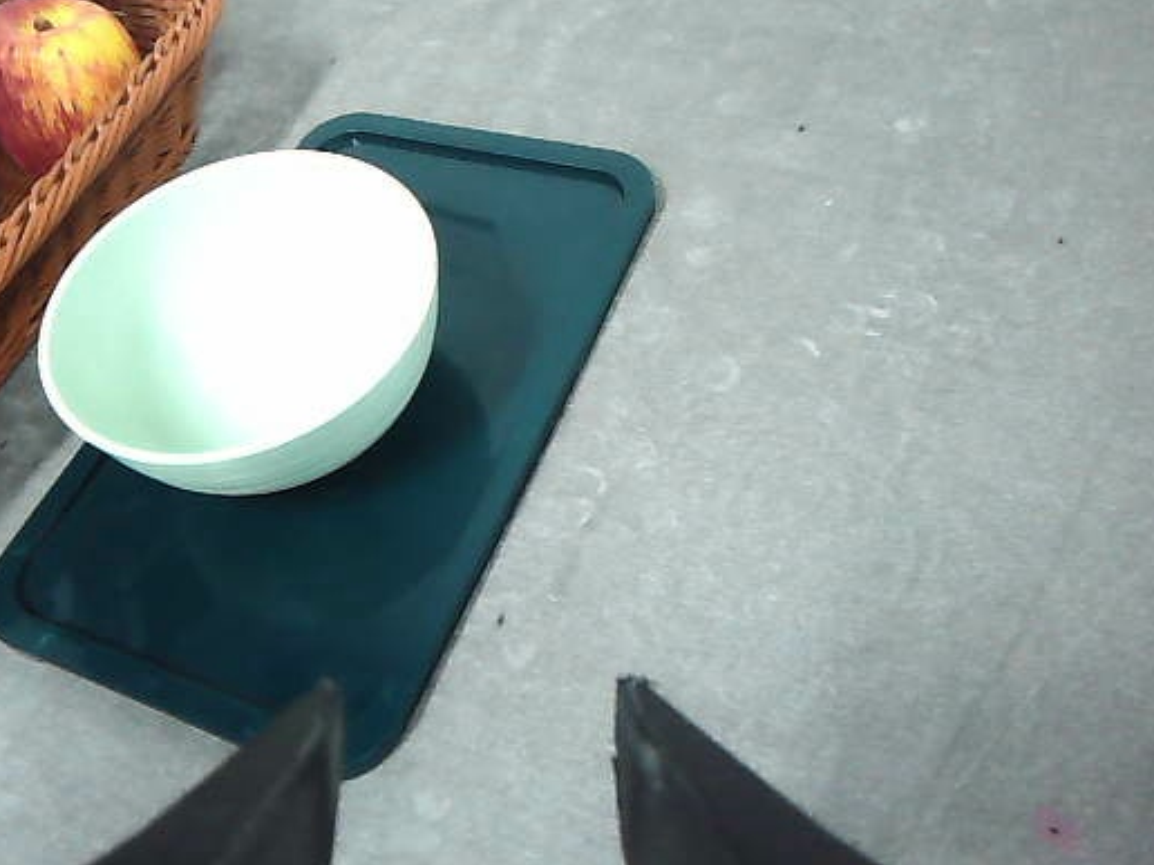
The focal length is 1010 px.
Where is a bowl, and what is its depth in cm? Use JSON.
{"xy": [238, 336], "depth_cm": 37.1}
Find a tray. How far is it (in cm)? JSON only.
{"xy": [209, 609], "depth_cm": 33.5}
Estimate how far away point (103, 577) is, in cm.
35.0
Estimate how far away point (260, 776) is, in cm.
9.8
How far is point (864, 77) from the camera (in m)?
0.41
